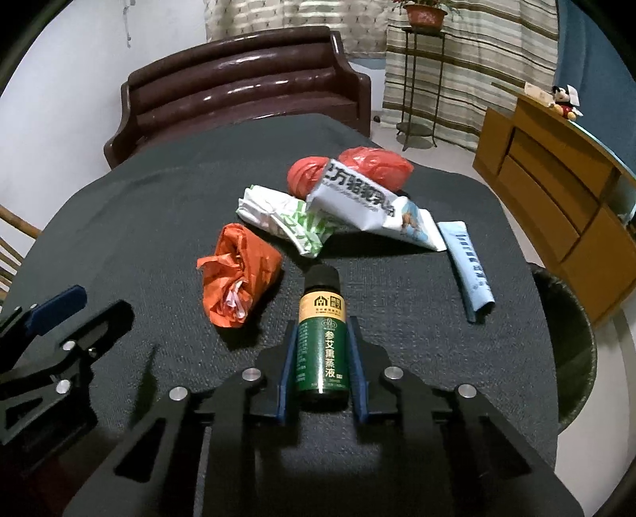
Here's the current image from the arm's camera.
Question: How far from the crumpled orange bag at (239, 278) is the dark table cloth at (119, 223)?
Answer: 22.2 cm

Question: How distant is the brown leather sofa at (247, 88) from the white-green wrapper at (286, 219)?
Answer: 192.5 cm

Question: what depth is the red bag at (370, 163) at
Answer: 16.4 cm

Question: If I'm looking through this camera, how far away is the white-green wrapper at (286, 219)?
Answer: 15.0 cm

Question: Camera-to-brown leather sofa at (247, 88) range?
Answer: 142.5 cm

Question: farther from camera: the small green bottle at (323, 350) than the crumpled orange bag at (239, 278)?
Answer: nope

